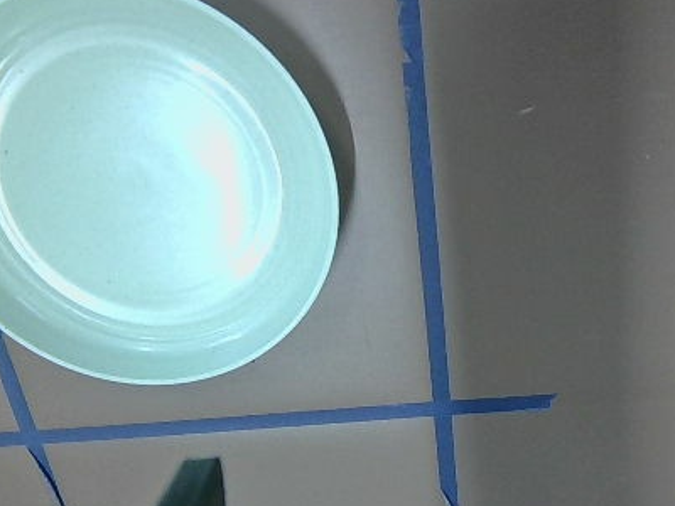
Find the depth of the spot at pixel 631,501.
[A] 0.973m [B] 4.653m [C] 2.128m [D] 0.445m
D
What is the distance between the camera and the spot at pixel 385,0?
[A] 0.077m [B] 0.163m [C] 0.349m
C
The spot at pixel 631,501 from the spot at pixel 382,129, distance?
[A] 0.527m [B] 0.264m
B
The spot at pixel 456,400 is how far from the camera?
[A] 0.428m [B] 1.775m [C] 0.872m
A
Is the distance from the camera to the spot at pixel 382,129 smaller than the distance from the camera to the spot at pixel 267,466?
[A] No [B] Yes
B
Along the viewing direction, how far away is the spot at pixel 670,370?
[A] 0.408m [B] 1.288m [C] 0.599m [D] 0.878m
A
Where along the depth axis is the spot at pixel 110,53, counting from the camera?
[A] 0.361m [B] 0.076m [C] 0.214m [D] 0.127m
A
